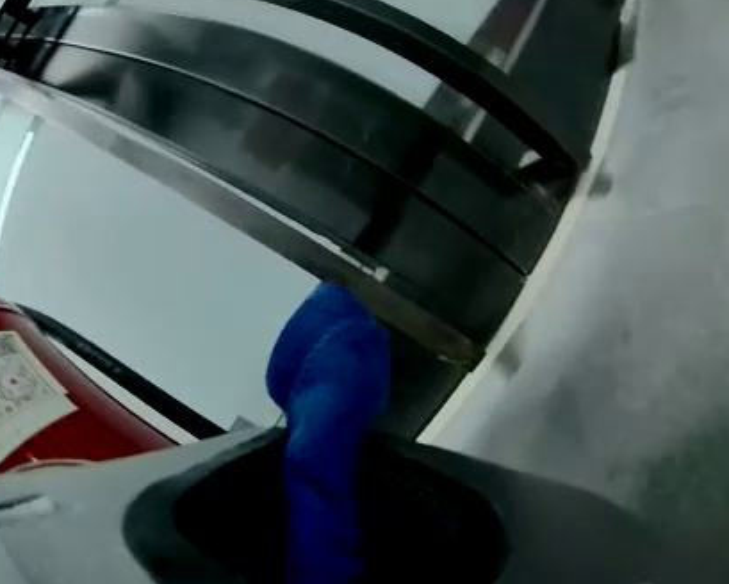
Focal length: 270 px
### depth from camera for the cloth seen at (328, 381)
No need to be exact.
3 inches from the camera.

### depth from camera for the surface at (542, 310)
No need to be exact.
11 inches from the camera.

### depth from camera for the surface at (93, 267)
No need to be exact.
11 inches from the camera.

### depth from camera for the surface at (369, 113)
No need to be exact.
11 inches from the camera.

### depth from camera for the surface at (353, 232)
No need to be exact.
12 inches from the camera.

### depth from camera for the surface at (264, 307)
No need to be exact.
12 inches from the camera.

